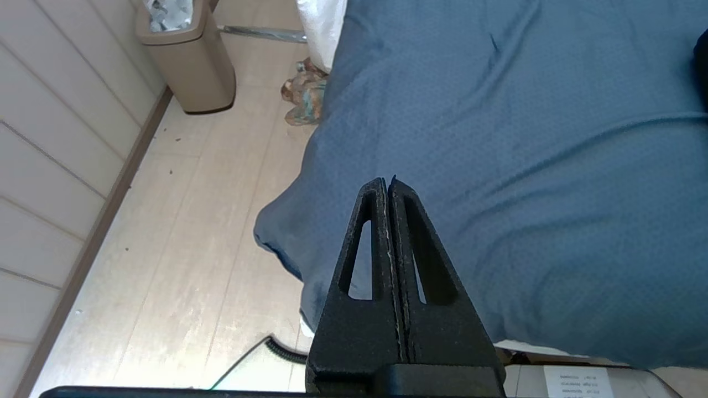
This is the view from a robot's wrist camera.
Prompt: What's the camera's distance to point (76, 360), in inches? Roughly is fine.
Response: 40 in.

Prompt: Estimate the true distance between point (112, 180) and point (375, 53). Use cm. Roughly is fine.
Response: 114 cm.

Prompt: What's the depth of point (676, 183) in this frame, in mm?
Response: 362 mm.

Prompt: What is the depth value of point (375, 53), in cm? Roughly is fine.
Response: 46 cm.

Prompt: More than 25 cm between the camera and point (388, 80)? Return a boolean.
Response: True

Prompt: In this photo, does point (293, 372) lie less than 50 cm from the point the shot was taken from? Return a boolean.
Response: False

